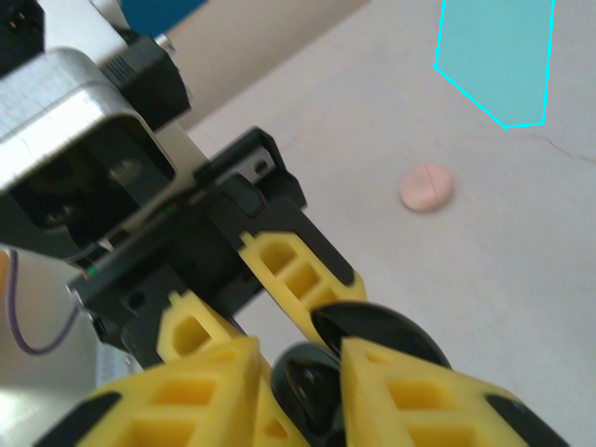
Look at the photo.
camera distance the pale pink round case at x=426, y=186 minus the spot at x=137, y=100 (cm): 25.3
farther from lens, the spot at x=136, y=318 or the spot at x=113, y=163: spot at x=136, y=318
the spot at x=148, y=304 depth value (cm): 11.8
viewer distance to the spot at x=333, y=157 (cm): 44.9
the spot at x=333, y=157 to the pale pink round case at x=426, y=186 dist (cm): 13.8
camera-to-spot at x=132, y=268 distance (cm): 12.6
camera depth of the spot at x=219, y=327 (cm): 11.2
